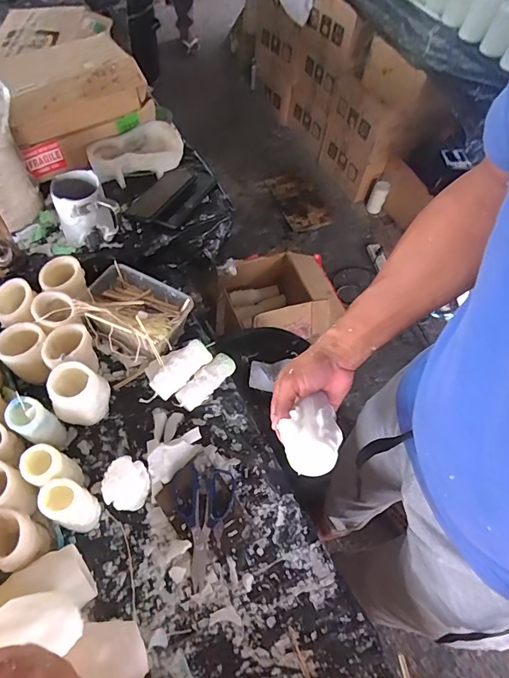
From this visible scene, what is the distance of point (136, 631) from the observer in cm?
46.4

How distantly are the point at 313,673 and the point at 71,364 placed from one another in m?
0.504

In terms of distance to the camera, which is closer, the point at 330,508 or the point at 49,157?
the point at 49,157

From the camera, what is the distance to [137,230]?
0.783 m

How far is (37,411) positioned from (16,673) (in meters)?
0.315

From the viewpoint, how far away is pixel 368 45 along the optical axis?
1684 millimetres

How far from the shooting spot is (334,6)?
69.71 inches

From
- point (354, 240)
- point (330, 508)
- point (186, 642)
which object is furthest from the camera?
point (354, 240)

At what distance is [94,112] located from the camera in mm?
788

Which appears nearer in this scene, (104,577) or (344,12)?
(104,577)

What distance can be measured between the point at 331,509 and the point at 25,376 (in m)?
0.748

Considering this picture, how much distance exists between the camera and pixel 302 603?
52.8 cm

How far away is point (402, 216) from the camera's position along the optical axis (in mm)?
1918

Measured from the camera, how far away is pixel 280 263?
153.6 centimetres

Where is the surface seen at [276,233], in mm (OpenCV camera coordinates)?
(77, -413, 1808)

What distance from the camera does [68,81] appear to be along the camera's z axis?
761 millimetres

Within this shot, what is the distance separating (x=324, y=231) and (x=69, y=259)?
132.0 cm

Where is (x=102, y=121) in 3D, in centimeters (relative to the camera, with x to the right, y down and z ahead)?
(-29.4, -40.7, 82.8)

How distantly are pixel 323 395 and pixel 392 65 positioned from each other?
4.910ft

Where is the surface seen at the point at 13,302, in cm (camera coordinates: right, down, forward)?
(-39.0, -5.7, 65.1)

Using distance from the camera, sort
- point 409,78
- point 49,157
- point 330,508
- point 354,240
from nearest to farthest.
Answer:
point 49,157, point 330,508, point 409,78, point 354,240

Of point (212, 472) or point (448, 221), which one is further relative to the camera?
point (212, 472)

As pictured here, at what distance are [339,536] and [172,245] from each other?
885mm
